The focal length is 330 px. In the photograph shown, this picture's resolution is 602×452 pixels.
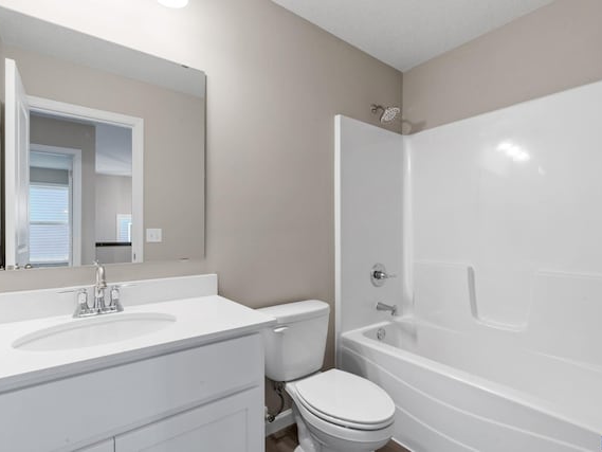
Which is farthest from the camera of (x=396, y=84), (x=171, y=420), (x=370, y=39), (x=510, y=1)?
(x=396, y=84)

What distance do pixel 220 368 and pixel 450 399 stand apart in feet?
3.68

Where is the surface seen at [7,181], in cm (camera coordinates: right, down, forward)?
(-103, -16, 118)

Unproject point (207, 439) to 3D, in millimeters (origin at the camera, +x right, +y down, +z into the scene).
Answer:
(-290, 666, 1030)

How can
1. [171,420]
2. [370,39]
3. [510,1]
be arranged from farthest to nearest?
[370,39]
[510,1]
[171,420]

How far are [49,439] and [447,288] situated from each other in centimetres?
216

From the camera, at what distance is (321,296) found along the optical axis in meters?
2.08

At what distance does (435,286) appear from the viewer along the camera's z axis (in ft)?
7.59

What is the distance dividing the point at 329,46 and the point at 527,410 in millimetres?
2190

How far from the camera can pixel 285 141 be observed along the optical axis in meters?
1.91

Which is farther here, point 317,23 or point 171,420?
point 317,23

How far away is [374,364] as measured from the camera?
190 cm

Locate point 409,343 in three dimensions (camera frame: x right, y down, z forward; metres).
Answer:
(0.80, 0.86, 2.37)

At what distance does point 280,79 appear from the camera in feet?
6.19

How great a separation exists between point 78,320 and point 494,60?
8.62 ft

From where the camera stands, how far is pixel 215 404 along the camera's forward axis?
1.04 meters

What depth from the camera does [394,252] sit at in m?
2.48

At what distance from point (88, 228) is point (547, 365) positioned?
236 cm

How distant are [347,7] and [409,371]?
6.69ft

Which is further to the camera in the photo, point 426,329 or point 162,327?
point 426,329

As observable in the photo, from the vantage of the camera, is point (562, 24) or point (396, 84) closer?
point (562, 24)

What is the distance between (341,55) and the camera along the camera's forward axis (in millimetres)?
2183

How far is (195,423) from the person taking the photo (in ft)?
3.30
